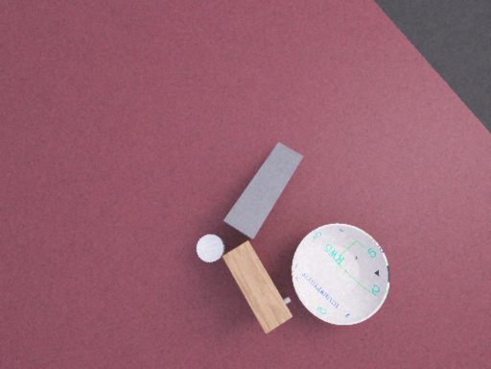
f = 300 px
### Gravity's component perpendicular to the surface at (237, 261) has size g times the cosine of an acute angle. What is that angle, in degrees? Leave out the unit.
0

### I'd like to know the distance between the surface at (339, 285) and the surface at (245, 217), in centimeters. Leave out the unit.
16.2

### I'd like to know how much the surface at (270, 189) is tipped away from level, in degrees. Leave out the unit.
22

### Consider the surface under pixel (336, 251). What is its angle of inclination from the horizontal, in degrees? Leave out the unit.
0

